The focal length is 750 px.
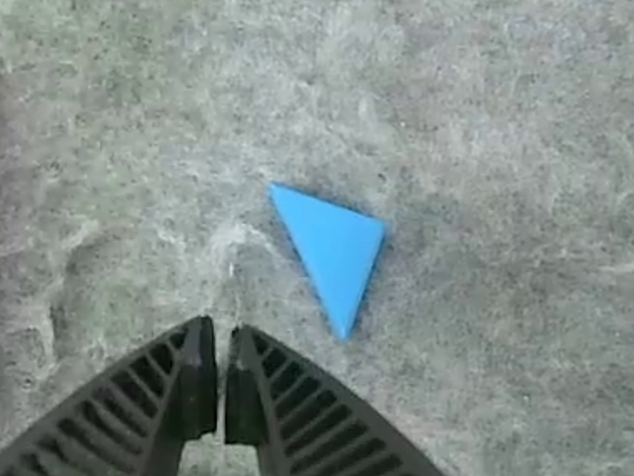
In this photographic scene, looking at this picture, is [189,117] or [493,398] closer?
[493,398]

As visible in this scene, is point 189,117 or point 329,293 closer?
point 329,293

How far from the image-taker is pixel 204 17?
232 mm

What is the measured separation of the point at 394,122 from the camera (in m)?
0.221

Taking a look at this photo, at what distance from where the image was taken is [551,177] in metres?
0.215

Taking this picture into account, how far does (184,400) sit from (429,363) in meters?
0.105

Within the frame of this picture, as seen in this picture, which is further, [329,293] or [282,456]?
[329,293]

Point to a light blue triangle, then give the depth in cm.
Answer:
(331, 249), 20.6 cm

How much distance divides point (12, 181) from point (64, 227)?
0.075 ft

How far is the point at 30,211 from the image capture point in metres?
0.220

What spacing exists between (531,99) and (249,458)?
12.8 cm

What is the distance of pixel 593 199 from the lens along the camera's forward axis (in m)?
0.213

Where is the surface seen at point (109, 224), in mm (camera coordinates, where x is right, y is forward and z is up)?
(-61, 218, 4)

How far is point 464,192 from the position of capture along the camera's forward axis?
0.707 feet

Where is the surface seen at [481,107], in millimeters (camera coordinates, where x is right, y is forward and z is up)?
(48, 221, 38)

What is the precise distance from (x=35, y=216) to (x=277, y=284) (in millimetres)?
76

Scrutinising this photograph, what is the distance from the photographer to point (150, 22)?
0.232m

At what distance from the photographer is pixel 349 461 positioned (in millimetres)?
98
